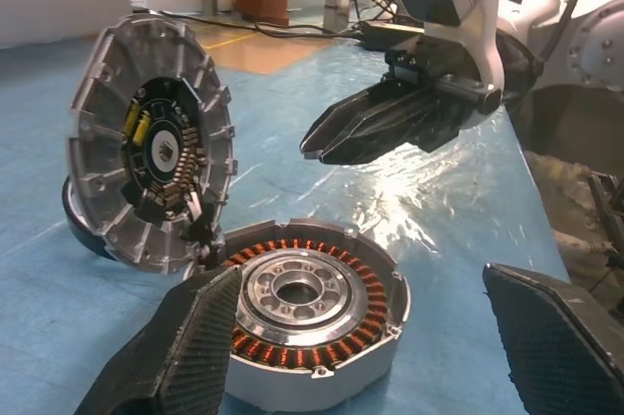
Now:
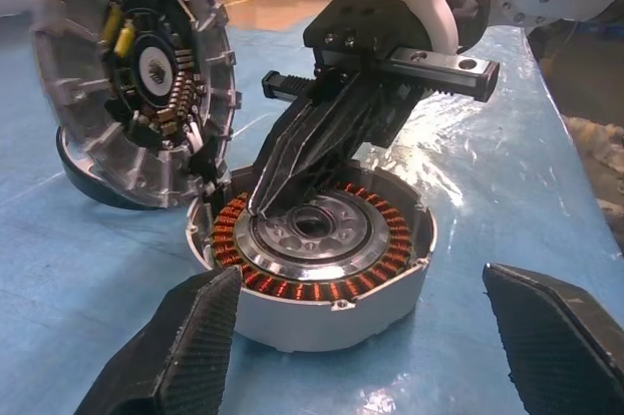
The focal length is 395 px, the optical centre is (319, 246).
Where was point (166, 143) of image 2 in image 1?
[169, 214]
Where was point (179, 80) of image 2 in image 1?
[183, 156]
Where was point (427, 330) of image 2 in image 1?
[407, 388]
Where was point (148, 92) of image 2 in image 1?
[157, 170]
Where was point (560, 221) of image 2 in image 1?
hidden
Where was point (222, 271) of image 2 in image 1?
on the gripper
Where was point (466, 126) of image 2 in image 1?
[445, 181]
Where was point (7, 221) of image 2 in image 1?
[8, 273]
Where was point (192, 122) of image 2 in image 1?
[192, 192]
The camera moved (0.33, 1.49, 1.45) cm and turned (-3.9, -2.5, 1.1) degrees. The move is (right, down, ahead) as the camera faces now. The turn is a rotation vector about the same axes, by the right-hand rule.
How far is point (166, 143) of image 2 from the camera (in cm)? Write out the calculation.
Same point in image 1: (169, 214)
Lens distortion: small
With the camera's turn undone = (169, 214) rotated by (3.9, 2.5, -1.1) degrees = (187, 190)
Parallax in y = 190 - 143 = 47 px
Pixels from centre = 190 - 246 = -56 px
Depth = (focal length * move down - pixels from centre * move ahead) / parallax = (395 * 1.49 - (-56) * 1.45) / 47 = (588.55 - (-81.2)) / 47 = 669.75 / 47 = 14.2 cm
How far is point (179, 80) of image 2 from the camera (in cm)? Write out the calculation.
Same point in image 1: (183, 156)
Lens distortion: small
With the camera's turn undone = (183, 156) rotated by (3.9, 2.5, -1.1) degrees = (198, 131)
Parallax in y = 131 - 80 = 51 px
Pixels from centre = 131 - 246 = -115 px
Depth = (focal length * move down - pixels from centre * move ahead) / parallax = (395 * 1.49 - (-115) * 1.45) / 51 = (588.55 - (-166.75)) / 51 = 755.3 / 51 = 14.8 cm
